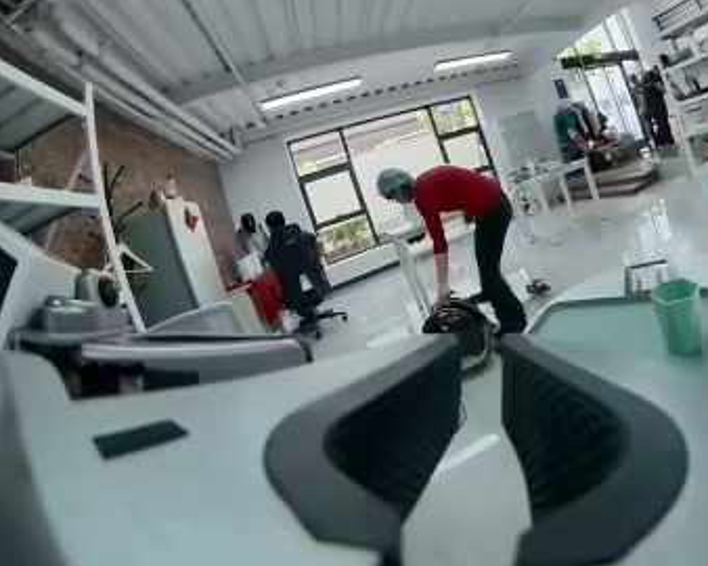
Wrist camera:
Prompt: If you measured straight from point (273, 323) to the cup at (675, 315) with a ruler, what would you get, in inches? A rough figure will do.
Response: 136 inches

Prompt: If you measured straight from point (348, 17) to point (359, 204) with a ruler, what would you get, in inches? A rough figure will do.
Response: 101 inches

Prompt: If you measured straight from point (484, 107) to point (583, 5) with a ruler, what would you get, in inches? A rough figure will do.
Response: 83 inches

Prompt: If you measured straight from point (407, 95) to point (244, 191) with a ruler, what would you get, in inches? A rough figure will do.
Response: 110 inches

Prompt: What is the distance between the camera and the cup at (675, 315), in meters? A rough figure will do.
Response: 0.28 meters

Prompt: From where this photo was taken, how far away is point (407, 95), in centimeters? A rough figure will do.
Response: 401 centimeters

